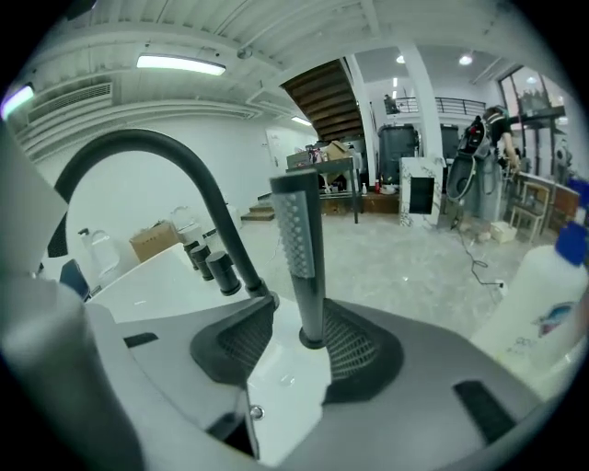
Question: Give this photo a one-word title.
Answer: Faucet

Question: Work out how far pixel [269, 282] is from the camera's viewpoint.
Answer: In camera coordinates, pixel [269, 282] has a depth of 1.09 m.

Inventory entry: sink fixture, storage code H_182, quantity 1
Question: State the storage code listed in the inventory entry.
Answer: The storage code listed is H_182.

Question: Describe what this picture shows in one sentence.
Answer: A fisheye view from a gripper shows a white basin with a dark arched faucet in a bright, white-walled room, with a person working near tables and chairs in the background.

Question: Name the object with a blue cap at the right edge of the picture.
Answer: A white plastic bottle

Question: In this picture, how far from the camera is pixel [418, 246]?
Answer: Pixel [418, 246] appears at a camera distance of 1.05 m.

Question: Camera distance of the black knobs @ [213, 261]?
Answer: Measured from the camera, the black knobs @ [213, 261] are 0.22 m away.

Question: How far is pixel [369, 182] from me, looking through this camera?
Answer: The depth at pixel [369, 182] is 2.00 m.

